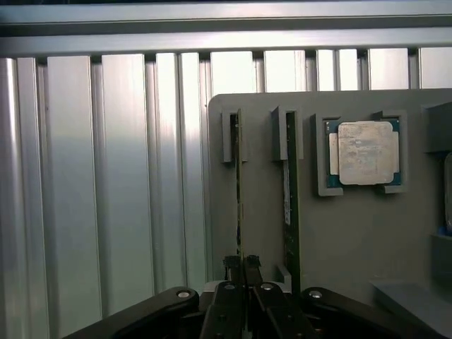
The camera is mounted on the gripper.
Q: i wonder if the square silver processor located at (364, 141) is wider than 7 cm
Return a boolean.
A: false
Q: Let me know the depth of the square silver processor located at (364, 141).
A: 18.6 cm
